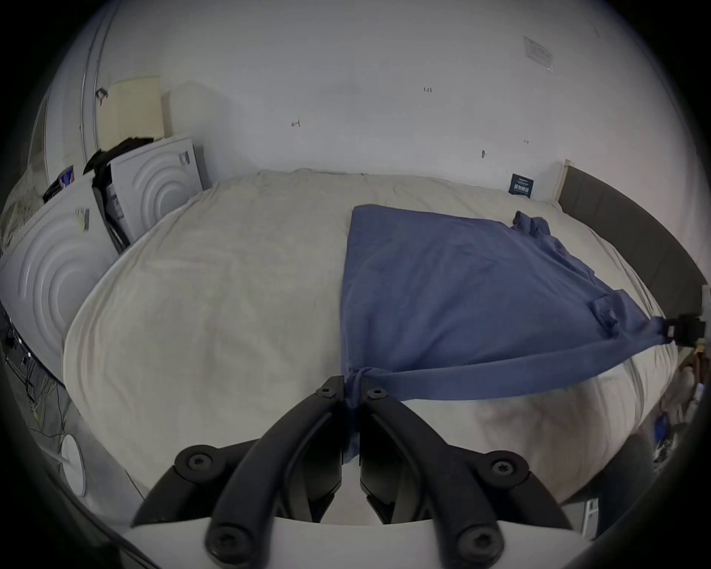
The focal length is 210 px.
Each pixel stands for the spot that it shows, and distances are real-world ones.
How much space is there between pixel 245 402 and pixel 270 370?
0.148ft

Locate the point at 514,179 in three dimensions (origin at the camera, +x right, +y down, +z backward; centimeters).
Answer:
(91.8, -61.4, -89.2)

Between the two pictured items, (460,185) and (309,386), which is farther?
(460,185)

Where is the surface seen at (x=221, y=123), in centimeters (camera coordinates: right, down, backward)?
(-75.8, -91.4, -79.6)

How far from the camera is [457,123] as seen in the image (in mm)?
765

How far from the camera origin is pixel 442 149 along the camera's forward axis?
86.8 centimetres

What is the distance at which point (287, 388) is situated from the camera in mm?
189

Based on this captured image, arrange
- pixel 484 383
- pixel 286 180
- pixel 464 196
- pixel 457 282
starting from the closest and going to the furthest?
pixel 484 383
pixel 457 282
pixel 464 196
pixel 286 180

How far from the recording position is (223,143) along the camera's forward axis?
878 millimetres

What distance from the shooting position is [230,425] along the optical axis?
0.15m

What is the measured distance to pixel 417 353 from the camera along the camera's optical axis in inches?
8.23

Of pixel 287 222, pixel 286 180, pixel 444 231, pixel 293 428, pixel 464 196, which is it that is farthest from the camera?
pixel 286 180

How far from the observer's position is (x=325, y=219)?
46.1cm

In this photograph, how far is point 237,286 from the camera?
29.4 centimetres

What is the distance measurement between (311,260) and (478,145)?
1105mm

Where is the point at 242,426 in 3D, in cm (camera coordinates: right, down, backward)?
(-10.9, 13.6, -15.4)

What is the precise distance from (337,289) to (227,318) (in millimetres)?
160

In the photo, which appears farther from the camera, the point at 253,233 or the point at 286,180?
the point at 286,180

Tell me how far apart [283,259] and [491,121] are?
47.50 inches

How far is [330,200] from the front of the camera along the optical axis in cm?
55.7

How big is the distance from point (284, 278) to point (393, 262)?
164mm

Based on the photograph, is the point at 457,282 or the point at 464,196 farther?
the point at 464,196

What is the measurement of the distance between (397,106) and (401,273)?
0.96m
